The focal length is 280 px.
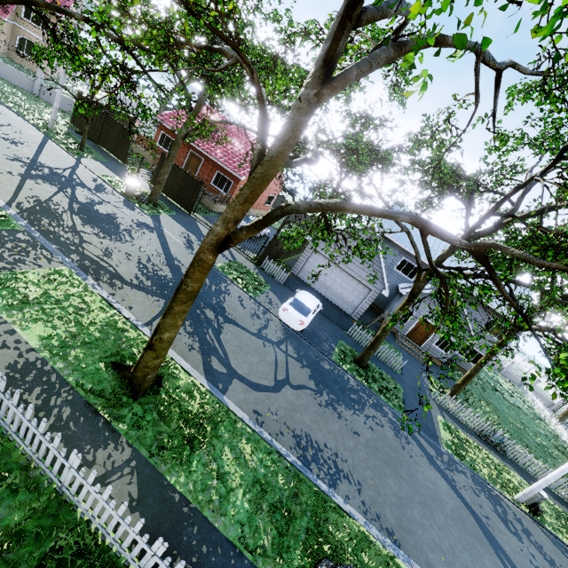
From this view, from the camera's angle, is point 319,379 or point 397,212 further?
point 319,379

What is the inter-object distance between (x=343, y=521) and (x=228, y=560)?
3683 millimetres

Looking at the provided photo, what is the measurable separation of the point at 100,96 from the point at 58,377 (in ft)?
160

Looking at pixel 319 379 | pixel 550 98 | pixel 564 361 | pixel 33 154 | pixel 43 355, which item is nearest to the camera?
pixel 564 361

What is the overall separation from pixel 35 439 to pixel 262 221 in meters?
5.73

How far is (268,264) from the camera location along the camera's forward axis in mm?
21125

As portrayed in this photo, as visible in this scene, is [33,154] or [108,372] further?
[33,154]

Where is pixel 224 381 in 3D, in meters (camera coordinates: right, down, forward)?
(-2.02, 3.33, 9.73)

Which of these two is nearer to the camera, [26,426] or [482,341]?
[26,426]

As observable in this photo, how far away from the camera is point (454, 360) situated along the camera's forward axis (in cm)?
2586

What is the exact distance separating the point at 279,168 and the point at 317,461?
28.8 ft

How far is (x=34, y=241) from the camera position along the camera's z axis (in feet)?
33.3

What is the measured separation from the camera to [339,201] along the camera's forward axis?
528cm

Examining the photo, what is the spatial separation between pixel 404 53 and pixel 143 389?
9.52 meters

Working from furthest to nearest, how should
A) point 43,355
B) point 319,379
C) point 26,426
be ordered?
point 319,379 → point 43,355 → point 26,426

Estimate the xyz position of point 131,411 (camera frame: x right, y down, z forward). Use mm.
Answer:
(-3791, 3172, 7074)

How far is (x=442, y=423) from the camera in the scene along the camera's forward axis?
52.2 ft

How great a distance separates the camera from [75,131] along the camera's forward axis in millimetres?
22562

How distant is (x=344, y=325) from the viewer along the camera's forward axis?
63.7 ft

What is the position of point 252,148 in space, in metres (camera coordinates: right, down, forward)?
(-2.27, -9.75, 20.45)

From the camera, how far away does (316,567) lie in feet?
20.7

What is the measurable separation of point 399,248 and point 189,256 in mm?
18822

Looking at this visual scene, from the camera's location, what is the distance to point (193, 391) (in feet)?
28.2
